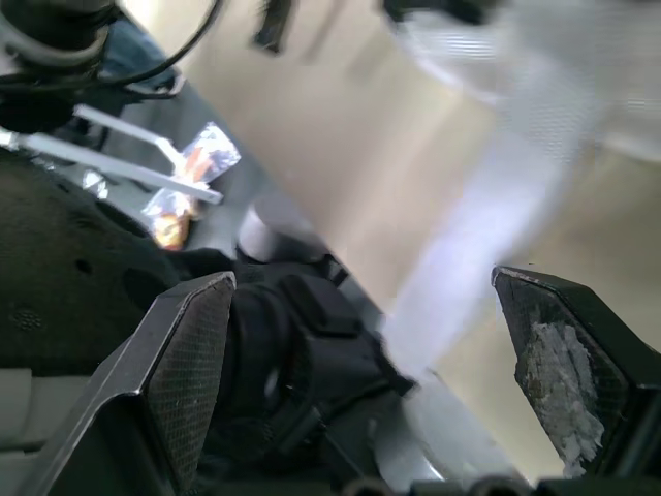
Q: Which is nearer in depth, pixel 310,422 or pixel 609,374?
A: Pixel 609,374
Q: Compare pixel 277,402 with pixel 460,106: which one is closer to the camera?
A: Pixel 460,106
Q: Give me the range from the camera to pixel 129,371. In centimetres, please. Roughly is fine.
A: 6 cm
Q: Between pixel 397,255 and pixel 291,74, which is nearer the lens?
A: Pixel 397,255
